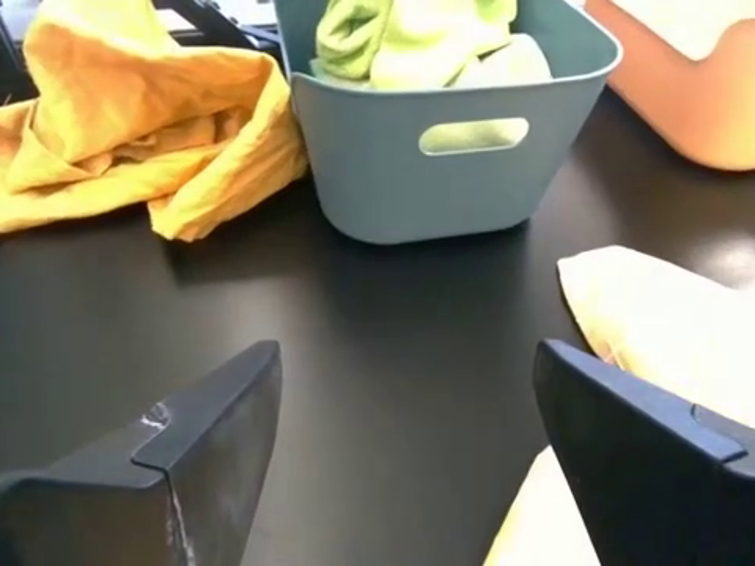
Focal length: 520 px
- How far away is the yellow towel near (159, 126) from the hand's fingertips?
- 335 mm
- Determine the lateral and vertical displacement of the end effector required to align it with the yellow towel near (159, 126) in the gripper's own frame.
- 165 mm to the left, 32 mm up
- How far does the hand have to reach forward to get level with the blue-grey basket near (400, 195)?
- 203 mm
